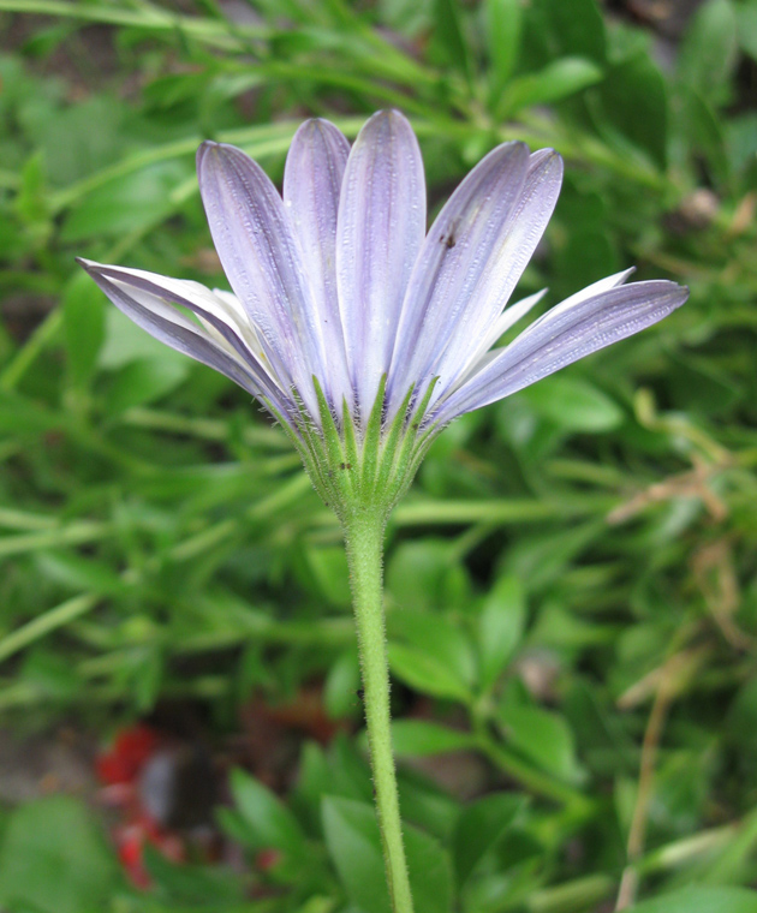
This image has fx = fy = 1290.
> Guess the length of the light purple petal at (x=377, y=243).
28 millimeters.
> Do you know how wide the light purple petal at (x=377, y=243) is?
8 millimeters.
> Okay, and how long is the flower at (x=379, y=288)?
56 millimeters.
